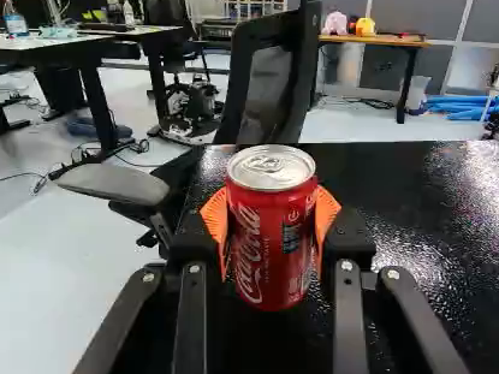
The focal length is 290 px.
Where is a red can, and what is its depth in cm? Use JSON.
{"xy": [272, 177], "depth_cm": 16.9}
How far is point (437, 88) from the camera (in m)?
2.969
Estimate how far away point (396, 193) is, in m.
0.349
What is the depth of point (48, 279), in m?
1.167
